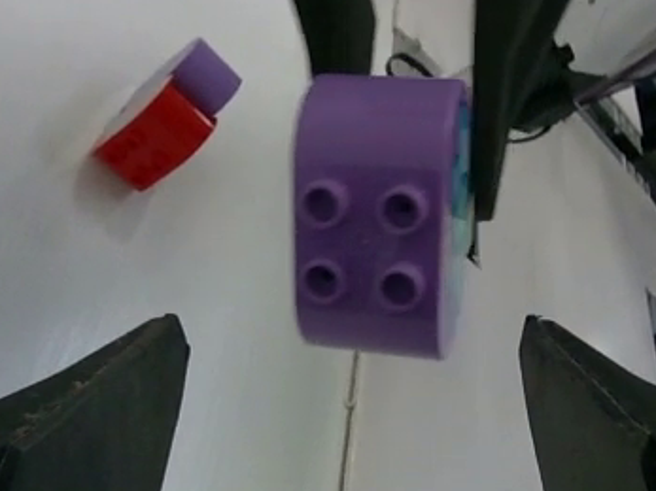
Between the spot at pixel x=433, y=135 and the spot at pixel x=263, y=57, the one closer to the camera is the spot at pixel x=433, y=135.
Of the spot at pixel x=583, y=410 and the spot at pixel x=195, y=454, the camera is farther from the spot at pixel x=195, y=454.
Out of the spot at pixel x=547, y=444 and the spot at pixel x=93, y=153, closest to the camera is the spot at pixel x=547, y=444.
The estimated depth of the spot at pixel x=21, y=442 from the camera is 8.9cm.
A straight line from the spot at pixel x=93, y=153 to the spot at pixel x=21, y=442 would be 32.0cm long.
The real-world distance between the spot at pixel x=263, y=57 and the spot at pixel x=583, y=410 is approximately 46.3cm.
